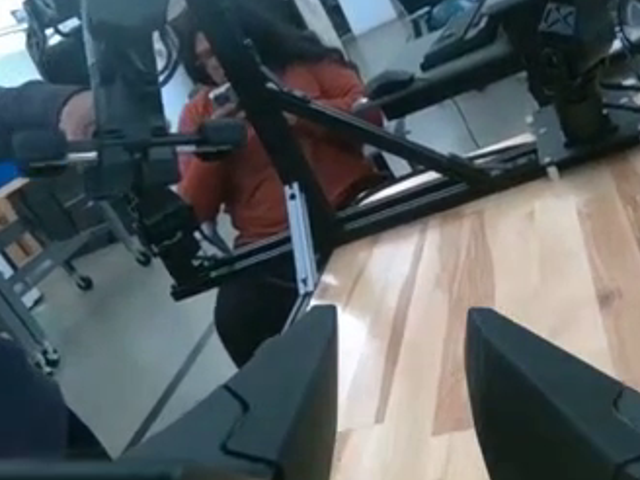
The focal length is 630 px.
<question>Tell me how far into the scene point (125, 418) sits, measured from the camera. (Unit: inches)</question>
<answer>I'd estimate 102.2in.</answer>
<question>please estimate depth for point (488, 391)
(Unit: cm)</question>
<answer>Its depth is about 9.3cm.</answer>
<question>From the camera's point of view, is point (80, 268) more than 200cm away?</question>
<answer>Yes.</answer>
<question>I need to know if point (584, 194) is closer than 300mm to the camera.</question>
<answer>No.</answer>
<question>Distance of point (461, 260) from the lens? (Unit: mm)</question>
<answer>Looks like 667mm.</answer>
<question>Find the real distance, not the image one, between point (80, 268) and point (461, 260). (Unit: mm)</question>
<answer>It comes to 4459mm.</answer>
